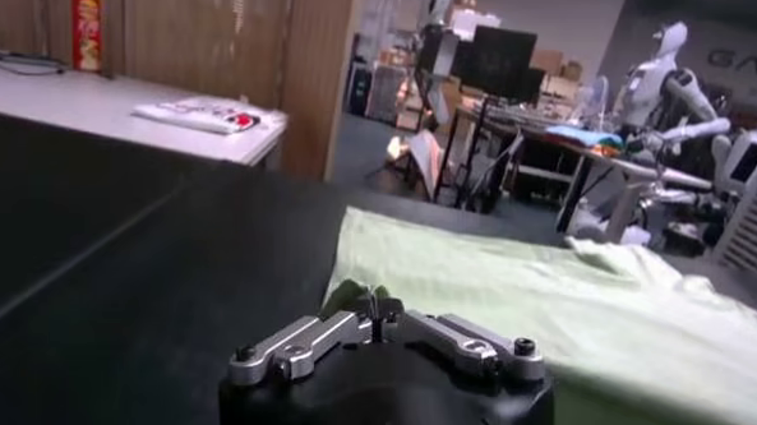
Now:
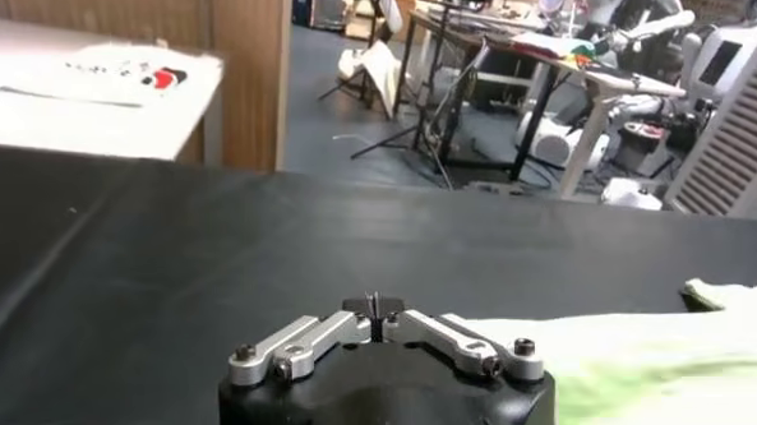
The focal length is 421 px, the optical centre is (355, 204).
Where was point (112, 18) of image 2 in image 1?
[207, 83]
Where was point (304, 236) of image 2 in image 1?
[335, 214]
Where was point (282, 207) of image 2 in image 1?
[322, 198]
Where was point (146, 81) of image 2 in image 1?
[230, 119]
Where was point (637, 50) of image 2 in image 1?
[677, 153]
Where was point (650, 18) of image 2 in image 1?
[685, 123]
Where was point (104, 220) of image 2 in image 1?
[199, 186]
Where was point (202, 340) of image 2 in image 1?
[259, 247]
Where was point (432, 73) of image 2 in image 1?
[470, 157]
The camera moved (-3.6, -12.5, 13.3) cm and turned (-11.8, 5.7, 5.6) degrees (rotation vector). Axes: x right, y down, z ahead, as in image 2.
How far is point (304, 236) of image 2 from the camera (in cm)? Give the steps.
In image 1: (335, 214)
Lens distortion: small
Without the rotation = (335, 214) rotated by (11.8, -5.7, -5.6) degrees = (289, 130)
Parallax in y = 130 − 236 = -106 px
Pixels from centre = 130 − 204 = -74 px
Depth = (focal length × move down − pixels from centre × move ahead) / parallax = (421 × (-12.5) − (-74) × 13.3) / (-106) = (-5262.5 − (-984.2)) / (-106) = -4278.3 / (-106) = 40.4 cm
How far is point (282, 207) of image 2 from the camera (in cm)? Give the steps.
In image 1: (322, 198)
Lens distortion: small
Without the rotation = (322, 198) rotated by (11.8, -5.7, -5.6) degrees = (273, 115)
Parallax in y = 115 − 207 = -92 px
Pixels from centre = 115 − 204 = -89 px
Depth = (focal length × move down − pixels from centre × move ahead) / parallax = (421 × (-12.5) − (-89) × 13.3) / (-92) = (-5262.5 − (-1183.7)) / (-92) = -4078.8 / (-92) = 44.3 cm
